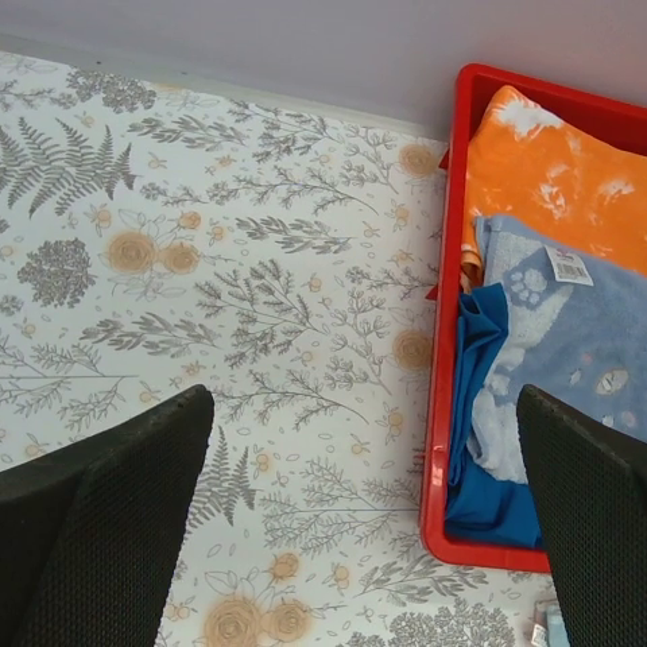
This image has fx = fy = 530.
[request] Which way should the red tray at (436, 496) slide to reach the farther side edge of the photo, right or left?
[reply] left
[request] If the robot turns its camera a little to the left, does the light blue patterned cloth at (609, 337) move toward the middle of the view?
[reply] no
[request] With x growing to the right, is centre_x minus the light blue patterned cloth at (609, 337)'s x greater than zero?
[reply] no
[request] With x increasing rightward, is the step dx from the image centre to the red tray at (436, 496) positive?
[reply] yes
